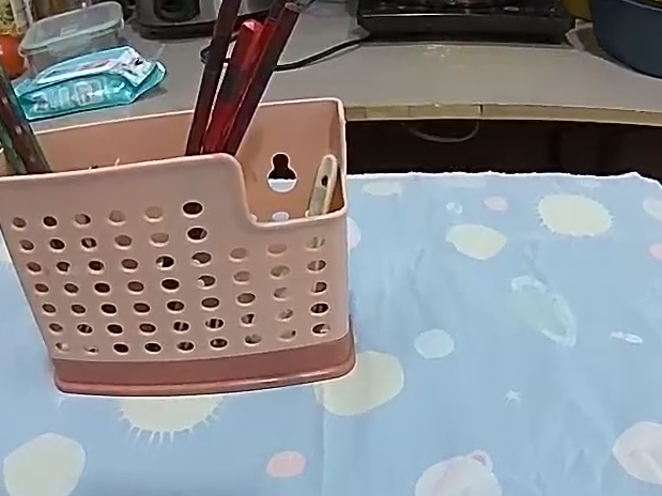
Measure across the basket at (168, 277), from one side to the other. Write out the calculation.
Actual span ≈ 16.0 cm
Edges: (159, 114), (187, 392)
Span in pixels = √((187 - 159)² + (392 - 114)²) = 279 px
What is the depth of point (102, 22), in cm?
81.3
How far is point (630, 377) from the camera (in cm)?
36.4
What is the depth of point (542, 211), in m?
0.508
